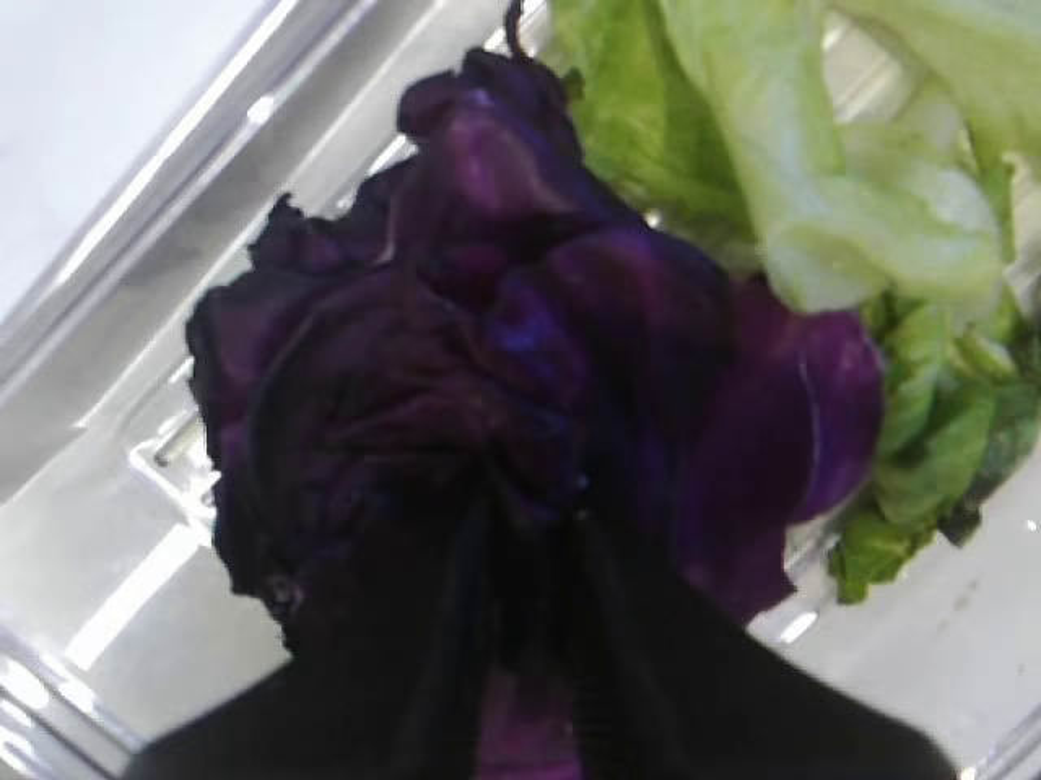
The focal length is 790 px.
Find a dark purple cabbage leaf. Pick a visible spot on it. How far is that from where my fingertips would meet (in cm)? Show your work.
Where the fingertips would meet: pixel (528, 536), depth ≈ 12.1 cm
Dark purple cabbage leaf: pixel (482, 340), depth ≈ 10.3 cm
Forward = object depth − fingertip depth = 10.3 − 12.1 = -1.8 cm
Right of the fingertips ≈ -0.6 cm
Down from the fingertips ≈ -3.0 cm
Distance = √(forward² + right² + down²) = √((-1.8)² + (-0.6)² + (-3.0)²) = 3.5 cm
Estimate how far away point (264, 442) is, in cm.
11.1
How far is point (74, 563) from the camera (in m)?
0.15
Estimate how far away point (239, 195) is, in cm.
13.4
